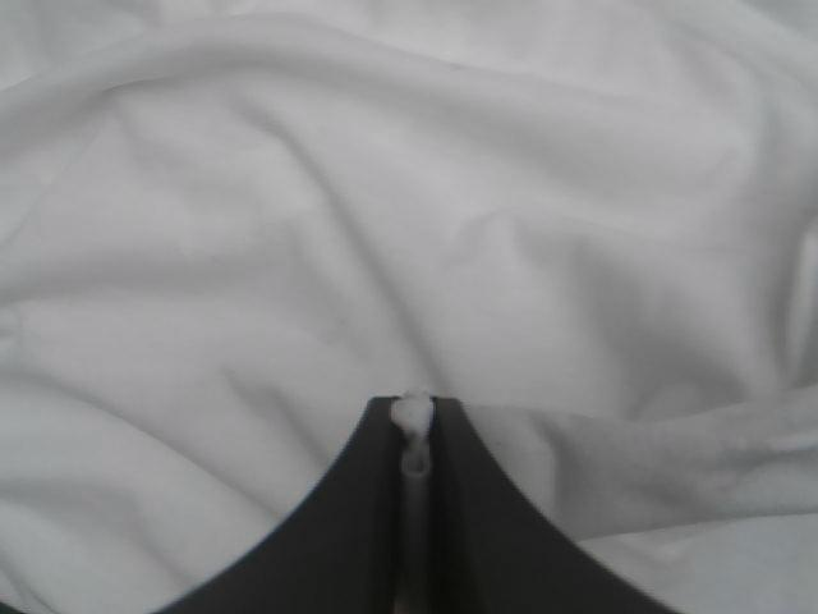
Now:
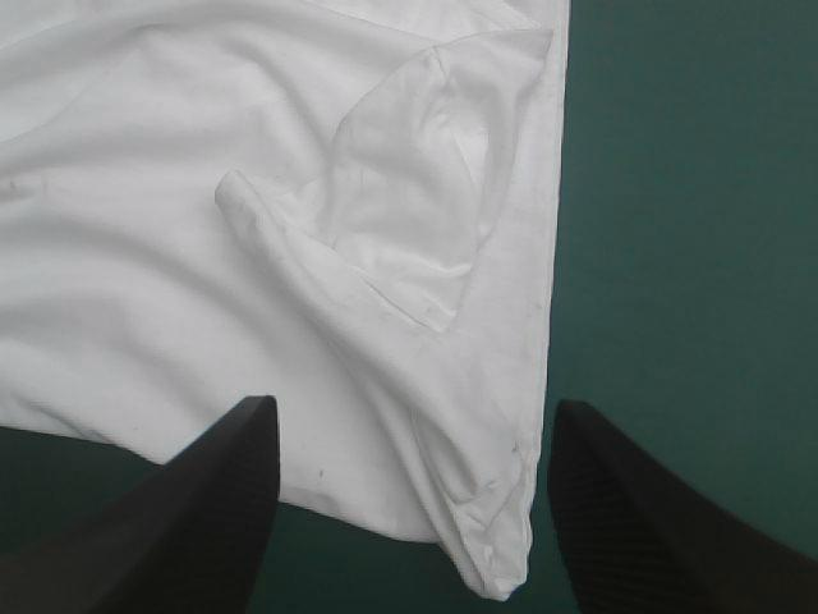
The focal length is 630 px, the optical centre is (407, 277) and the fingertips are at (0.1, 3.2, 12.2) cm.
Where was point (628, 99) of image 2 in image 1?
out of view
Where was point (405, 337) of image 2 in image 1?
out of view
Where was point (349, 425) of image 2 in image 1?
out of view
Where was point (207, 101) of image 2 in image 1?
[214, 208]
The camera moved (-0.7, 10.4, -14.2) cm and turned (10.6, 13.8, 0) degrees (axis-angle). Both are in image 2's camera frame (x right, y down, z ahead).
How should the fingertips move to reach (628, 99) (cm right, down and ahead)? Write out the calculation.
Same point in image 1: out of view, so can't triangulate
Estimated depth ≈ 31.1 cm
Right of the camera = (x - centre x) * depth / focal length = (628 - 407) * 31.1 / 630 = 10.9 cm
Down from the camera = (y - centre y) * depth / focal length = (99 - 277) * 31.1 / 630 = -8.8 cm
Offset = (right, down, depth) - fingertips = (10.9, -8.8, 31.1) - (0.1, 3.2, 12.2) = (10.8, -12.0, 18.9) cm
Would closing now pinch that exact spot? no
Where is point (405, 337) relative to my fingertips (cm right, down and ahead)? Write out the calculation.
Same point in image 1: out of view, so can't triangulate
Estimated depth ≈ 30.5 cm
Right of the camera = (x - centre x) * depth / focal length = (405 - 407) * 30.5 / 630 = -0.1 cm
Down from the camera = (y - centre y) * depth / focal length = (337 - 277) * 30.5 / 630 = 2.9 cm
Offset = (right, down, depth) - fingertips = (-0.1, 2.9, 30.5) - (0.1, 3.2, 12.2) = (-0.2, -0.3, 18.3) cm
Would closing now pinch that exact spot? no
